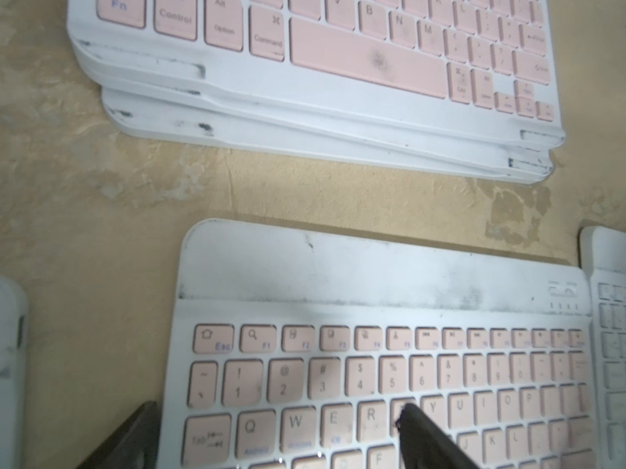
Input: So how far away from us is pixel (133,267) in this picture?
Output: approx. 8.8 cm
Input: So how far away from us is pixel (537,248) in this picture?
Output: approx. 18.3 cm
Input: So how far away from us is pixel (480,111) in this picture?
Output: approx. 15.0 cm
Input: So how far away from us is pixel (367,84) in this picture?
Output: approx. 12.0 cm
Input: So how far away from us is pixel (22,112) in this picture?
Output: approx. 8.0 cm
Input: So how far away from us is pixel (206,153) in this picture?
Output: approx. 10.2 cm
